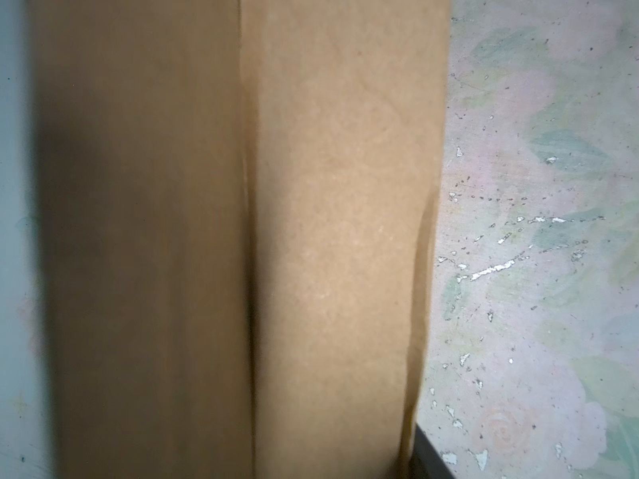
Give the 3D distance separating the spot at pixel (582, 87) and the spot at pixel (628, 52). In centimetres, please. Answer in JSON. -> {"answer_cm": 3.2}
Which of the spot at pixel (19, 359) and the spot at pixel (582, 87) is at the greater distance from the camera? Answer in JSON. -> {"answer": "spot at pixel (19, 359)"}
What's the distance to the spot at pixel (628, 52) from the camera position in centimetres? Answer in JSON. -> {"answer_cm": 18.9}
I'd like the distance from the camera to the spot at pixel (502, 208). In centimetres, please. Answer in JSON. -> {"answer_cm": 20.1}
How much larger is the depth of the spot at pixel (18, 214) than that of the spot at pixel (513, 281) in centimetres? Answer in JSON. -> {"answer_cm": 10.5}
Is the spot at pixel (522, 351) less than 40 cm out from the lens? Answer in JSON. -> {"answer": true}
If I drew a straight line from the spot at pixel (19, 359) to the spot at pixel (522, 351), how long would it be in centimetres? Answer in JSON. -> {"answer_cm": 50.5}
